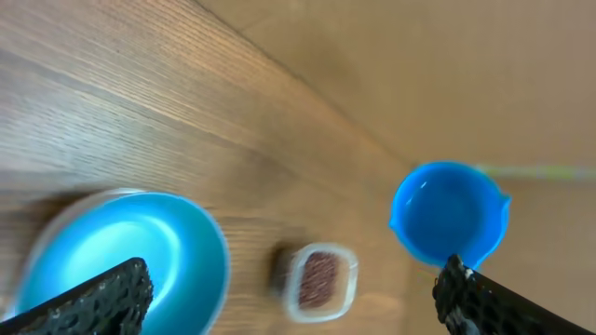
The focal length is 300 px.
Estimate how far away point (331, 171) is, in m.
0.623
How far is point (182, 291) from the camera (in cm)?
33.7
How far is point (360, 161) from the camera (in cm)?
70.1
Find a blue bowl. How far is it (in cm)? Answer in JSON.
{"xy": [150, 226], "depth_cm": 32.5}
